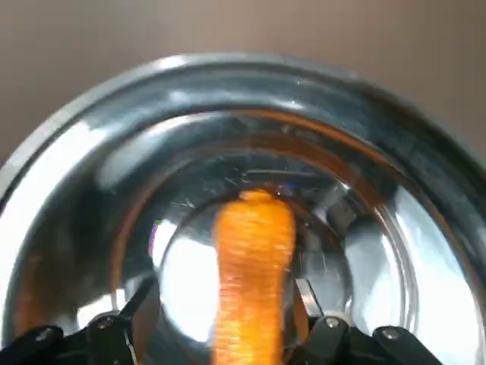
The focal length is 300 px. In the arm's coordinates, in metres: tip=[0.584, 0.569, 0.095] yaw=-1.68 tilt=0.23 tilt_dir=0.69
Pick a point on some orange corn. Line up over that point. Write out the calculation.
Orange corn: at (254, 259)
Going straight down, the gripper lands at: (232, 280)
Error right in the picture ≈ 0.013 m
Error up in the picture ≈ 0.012 m
Picture right, in the arm's axes = (cos(yaw), sin(yaw)) = (cos(-1.68), sin(-1.68)) = (-0.109, -0.994)
Picture up, in the arm's axes = (-sin(yaw), cos(yaw)) = (0.994, -0.109)
Move = error right × picture right + error up × picture up = 0.013 × (-0.109, -0.994) + 0.012 × (0.994, -0.109) = (0.011, -0.014) m
Target = tip + move = (0.584, 0.569) + (0.011, -0.014) = (0.595, 0.555) m
Length of the move = √(0.011² + (-0.014)²) = 0.018 m
Lined up before moving (within 0.02 m)? 0.018 < 0.02, so yes
